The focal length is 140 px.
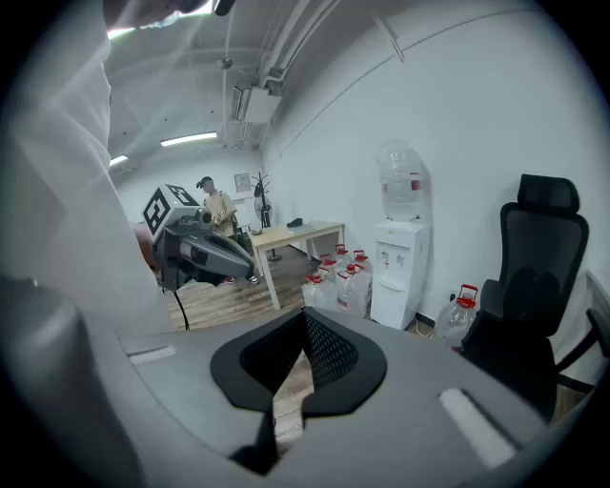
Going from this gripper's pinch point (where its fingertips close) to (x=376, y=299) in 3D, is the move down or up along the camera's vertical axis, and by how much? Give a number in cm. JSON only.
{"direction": "down", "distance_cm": 44.0}

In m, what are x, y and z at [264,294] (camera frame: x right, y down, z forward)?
(-0.523, 0.737, 1.774)

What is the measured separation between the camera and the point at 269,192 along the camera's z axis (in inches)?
160.28

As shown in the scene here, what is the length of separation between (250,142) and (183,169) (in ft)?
7.101

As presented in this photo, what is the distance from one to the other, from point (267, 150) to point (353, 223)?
11.090 feet

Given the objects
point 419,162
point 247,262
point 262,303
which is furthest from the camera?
point 262,303

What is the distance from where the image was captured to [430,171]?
72.4 centimetres

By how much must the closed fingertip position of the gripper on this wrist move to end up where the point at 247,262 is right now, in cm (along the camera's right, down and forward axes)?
(-7.5, -1.9, 9.0)

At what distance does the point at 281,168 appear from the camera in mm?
2943

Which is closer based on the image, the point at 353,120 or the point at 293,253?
the point at 353,120

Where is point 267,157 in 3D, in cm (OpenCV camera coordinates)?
(-103.5, -226.2, 364.4)

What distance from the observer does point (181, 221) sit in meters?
0.182

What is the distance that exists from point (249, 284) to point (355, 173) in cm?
207.0

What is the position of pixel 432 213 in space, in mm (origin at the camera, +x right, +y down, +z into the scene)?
(873, -176, 785)

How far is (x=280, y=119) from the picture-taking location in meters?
2.473

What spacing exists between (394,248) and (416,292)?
42.3cm

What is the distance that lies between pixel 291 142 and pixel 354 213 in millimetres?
1881

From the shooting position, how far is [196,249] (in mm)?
171

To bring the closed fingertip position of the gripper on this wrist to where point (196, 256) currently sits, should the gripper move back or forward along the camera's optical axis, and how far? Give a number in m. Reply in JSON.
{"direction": "forward", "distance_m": 0.066}

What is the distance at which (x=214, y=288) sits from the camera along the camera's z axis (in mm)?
2044

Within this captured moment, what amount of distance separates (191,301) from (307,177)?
257.9 cm

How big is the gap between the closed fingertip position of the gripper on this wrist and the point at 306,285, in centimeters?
104.3

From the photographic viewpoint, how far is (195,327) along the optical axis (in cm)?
121.1

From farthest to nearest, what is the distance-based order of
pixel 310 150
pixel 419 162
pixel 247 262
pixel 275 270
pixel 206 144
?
pixel 206 144, pixel 275 270, pixel 310 150, pixel 419 162, pixel 247 262

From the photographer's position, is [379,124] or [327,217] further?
[327,217]

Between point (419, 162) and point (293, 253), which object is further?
point (293, 253)

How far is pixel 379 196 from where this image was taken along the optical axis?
1.149 meters
